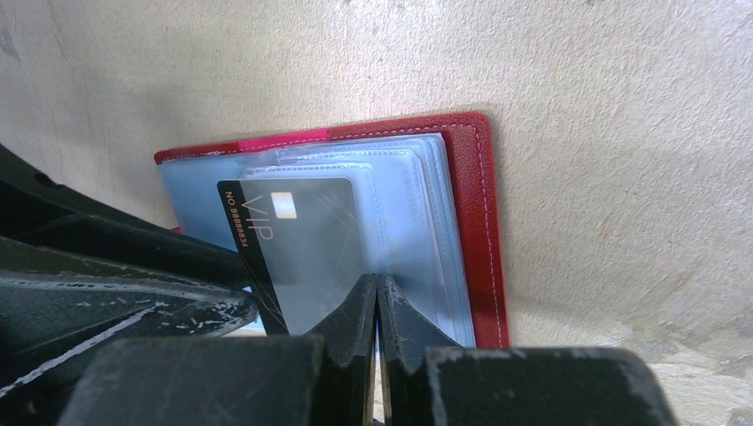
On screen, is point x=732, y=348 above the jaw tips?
No.

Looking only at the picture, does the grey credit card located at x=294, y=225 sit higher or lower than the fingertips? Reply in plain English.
In the picture, the grey credit card located at x=294, y=225 appears higher than the fingertips.

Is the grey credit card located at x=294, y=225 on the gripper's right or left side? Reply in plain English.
Relative to my fingers, the grey credit card located at x=294, y=225 is on my left.

